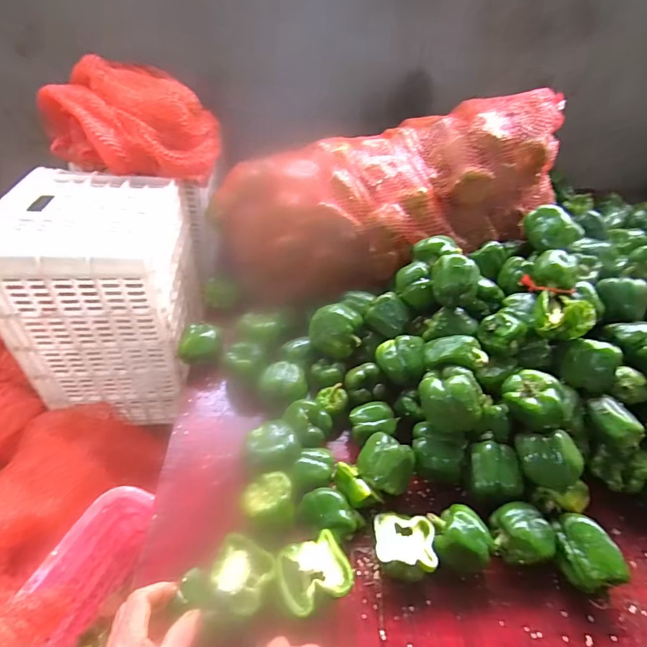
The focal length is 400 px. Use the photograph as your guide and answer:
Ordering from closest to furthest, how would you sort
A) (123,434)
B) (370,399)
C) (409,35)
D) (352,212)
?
(370,399) < (352,212) < (123,434) < (409,35)

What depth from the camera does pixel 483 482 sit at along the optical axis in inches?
21.81

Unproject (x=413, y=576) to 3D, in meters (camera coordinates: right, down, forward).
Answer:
(0.112, 0.312, 0.499)

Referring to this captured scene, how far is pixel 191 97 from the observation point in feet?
2.830

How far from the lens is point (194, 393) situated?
749 mm

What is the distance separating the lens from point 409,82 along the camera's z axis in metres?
1.036

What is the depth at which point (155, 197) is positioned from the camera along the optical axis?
0.805m

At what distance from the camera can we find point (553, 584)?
0.525m

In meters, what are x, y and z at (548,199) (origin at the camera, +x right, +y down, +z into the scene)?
(0.485, -0.266, 0.871)

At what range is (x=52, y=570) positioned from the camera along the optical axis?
525 millimetres

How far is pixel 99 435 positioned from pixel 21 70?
1.002 metres

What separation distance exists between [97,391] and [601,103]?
5.094 ft

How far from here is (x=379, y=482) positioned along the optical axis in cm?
55.9

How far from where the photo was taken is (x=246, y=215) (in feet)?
2.532

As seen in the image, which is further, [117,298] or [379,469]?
[117,298]

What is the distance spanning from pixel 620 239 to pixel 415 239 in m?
0.525

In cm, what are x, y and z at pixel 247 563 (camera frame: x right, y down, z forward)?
(-9.2, 29.0, 48.8)

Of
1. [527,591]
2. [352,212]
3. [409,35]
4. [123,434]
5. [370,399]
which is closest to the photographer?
[527,591]

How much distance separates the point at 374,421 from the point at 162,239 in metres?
0.497

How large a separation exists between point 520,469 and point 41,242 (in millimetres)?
822

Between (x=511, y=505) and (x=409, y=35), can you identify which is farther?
(x=409, y=35)

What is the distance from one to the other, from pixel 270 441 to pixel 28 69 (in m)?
1.216

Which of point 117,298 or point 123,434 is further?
point 123,434
